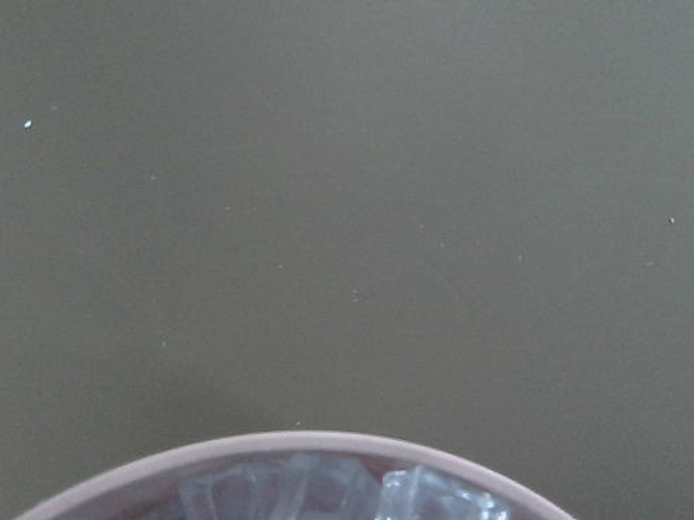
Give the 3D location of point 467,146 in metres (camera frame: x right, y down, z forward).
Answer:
(0.046, -0.044, 0.248)

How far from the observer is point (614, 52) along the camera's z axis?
25.8 cm

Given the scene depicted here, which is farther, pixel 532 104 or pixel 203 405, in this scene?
pixel 532 104

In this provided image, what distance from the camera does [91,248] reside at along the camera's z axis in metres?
0.234

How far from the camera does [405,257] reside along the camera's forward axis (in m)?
0.239

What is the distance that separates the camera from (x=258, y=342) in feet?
0.758

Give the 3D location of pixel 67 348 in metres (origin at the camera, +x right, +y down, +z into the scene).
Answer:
(-0.095, 0.030, 0.228)

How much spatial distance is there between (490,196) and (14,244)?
0.560ft

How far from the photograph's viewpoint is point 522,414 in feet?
0.759

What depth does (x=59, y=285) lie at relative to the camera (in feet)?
0.758

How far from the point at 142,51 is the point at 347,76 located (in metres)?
0.076

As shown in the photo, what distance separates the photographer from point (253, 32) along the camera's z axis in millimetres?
251

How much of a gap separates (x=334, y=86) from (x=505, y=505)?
0.537 ft

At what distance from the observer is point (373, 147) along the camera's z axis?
246 millimetres

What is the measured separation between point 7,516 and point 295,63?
185mm

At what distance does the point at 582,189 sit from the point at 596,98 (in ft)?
0.126

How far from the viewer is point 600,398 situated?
0.767 feet

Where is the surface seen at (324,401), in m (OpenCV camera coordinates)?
(-0.008, 0.050, 0.229)

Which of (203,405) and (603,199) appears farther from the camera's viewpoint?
(603,199)

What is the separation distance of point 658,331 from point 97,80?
228mm
